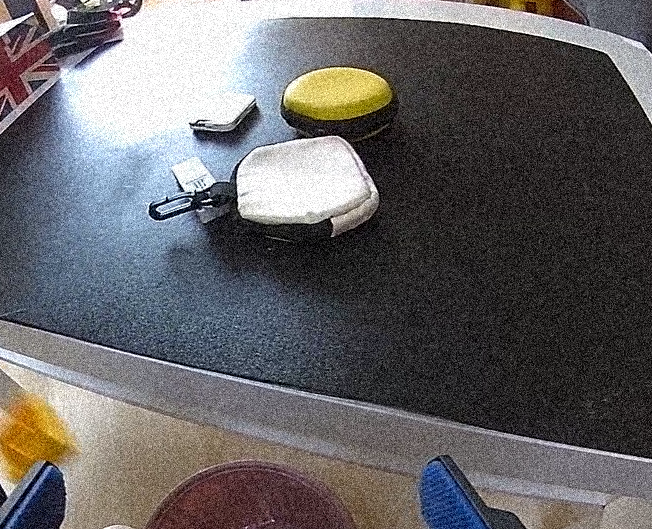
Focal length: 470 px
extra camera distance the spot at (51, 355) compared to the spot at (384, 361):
3.8 cm.
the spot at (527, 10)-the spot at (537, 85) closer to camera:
The spot at (537, 85).
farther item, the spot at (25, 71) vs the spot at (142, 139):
The spot at (25, 71).
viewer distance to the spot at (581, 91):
35.1 cm.
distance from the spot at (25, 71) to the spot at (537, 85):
56.5 cm.
